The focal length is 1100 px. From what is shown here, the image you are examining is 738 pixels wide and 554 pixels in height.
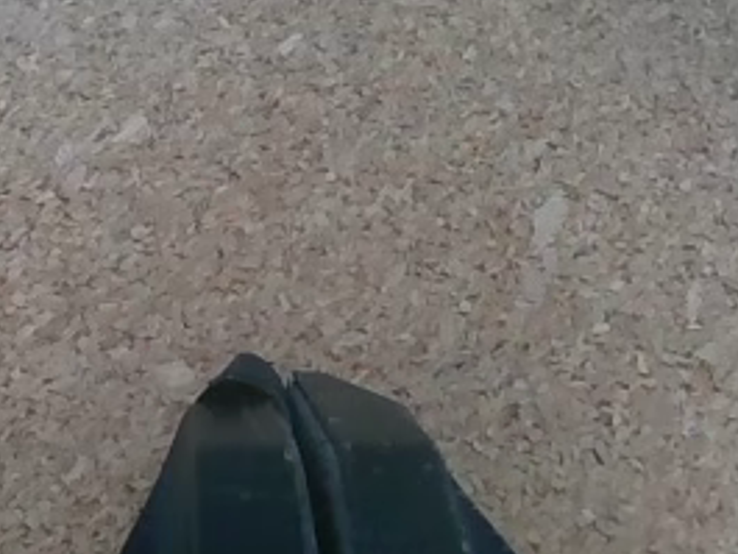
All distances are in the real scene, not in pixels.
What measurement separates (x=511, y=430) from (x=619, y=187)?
1.47 inches

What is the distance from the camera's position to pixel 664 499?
10.8 cm

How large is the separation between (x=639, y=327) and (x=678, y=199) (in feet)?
0.067

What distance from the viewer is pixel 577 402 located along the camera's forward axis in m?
0.113

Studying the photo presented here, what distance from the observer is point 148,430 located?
10.5 cm

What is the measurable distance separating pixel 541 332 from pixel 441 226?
1.7 cm

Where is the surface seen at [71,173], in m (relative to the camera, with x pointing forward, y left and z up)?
(0.125, 0.035, 0.012)

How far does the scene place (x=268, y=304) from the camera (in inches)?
4.57

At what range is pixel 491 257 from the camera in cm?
12.4

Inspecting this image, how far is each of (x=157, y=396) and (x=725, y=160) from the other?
2.93 inches

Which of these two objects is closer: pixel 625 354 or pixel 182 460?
pixel 182 460

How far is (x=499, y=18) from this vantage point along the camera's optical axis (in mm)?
152

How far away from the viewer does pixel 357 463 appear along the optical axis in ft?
0.257

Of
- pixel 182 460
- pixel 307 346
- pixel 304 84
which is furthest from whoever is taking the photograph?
pixel 304 84

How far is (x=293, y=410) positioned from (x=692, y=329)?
2.03 inches

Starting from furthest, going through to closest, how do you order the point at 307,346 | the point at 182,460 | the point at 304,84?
the point at 304,84
the point at 307,346
the point at 182,460

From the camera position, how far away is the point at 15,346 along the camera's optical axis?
0.108 meters

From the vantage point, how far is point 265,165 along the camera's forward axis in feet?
0.423

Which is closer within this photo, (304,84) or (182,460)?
(182,460)

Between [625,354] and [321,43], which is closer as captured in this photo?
[625,354]

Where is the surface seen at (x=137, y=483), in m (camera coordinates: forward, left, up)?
(0.101, 0.022, -0.019)

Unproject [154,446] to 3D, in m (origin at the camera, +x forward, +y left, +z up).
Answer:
(0.103, 0.021, -0.016)
